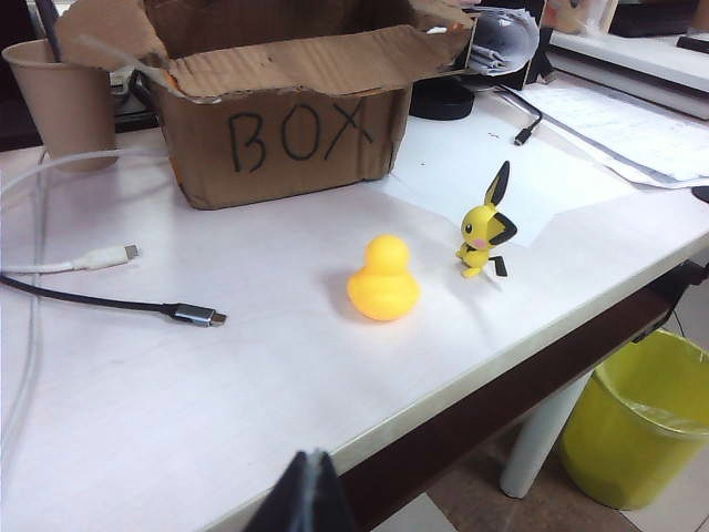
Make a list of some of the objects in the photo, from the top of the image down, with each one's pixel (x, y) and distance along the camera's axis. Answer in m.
black round object: [441, 99]; 0.615 m
cardboard box: [263, 100]; 0.361 m
brown paper cup: [70, 105]; 0.395 m
black USB cable: [524, 134]; 0.572 m
white paper sheet: [644, 145]; 0.585 m
white paper sheet: [445, 169]; 0.498 m
yellow Pichu figurine: [483, 227]; 0.329 m
white USB cable: [105, 257]; 0.328 m
yellow rubber duck: [384, 288]; 0.296 m
black USB cable: [201, 316]; 0.290 m
yellow trash bin: [641, 415]; 0.874 m

